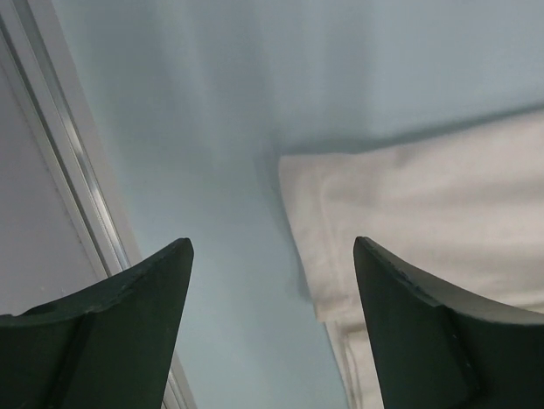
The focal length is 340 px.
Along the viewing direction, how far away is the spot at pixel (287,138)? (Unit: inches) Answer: 6.9 in from the camera.
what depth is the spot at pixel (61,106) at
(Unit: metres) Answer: Somewhere near 0.185 m.
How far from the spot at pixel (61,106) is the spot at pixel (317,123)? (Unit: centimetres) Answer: Around 13.8 cm.
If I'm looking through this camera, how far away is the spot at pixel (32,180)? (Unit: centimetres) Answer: I'd say 22.2 cm.
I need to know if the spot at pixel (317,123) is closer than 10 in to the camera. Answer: yes
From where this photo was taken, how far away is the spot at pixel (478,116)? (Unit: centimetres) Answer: Maybe 16.1 cm.
